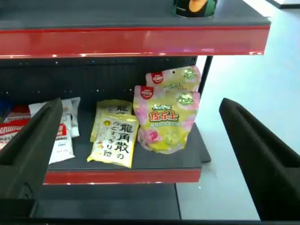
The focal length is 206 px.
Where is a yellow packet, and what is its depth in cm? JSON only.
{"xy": [115, 140], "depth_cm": 63.9}
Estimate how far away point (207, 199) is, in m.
0.99
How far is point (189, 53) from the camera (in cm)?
30.6
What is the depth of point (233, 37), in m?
0.30
